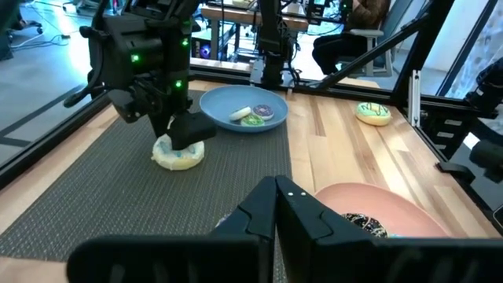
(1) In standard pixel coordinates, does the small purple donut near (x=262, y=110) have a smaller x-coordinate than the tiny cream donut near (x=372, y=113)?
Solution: yes
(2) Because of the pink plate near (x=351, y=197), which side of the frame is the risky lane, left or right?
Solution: right
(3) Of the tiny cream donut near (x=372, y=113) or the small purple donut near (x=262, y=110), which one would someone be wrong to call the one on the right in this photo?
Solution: the small purple donut
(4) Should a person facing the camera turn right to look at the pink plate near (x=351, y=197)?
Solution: no
